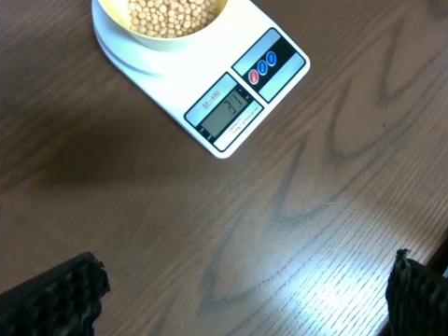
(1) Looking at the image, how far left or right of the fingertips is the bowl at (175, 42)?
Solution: Left 64 millimeters
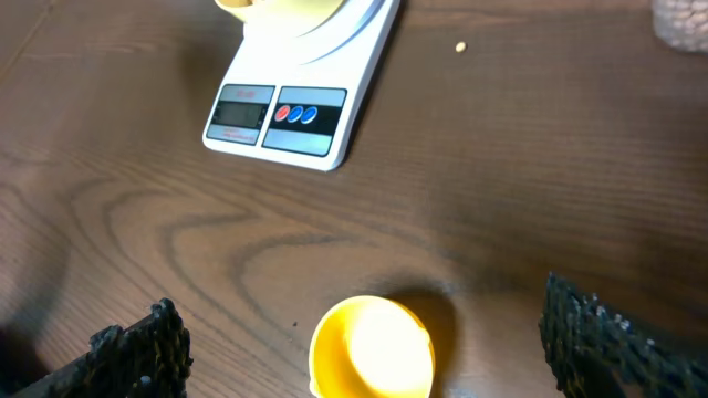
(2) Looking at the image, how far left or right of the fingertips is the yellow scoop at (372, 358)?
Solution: Right 12 millimeters
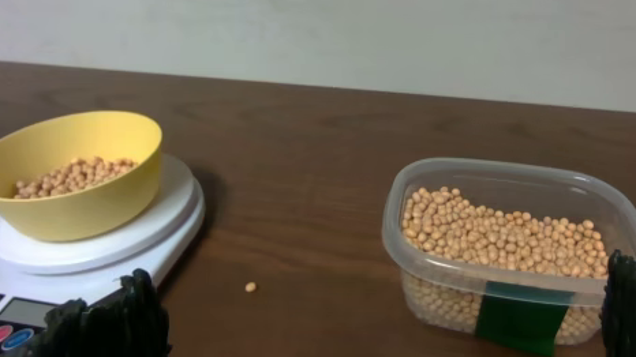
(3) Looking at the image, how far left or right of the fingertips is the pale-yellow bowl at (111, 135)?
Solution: Left 213 millimeters
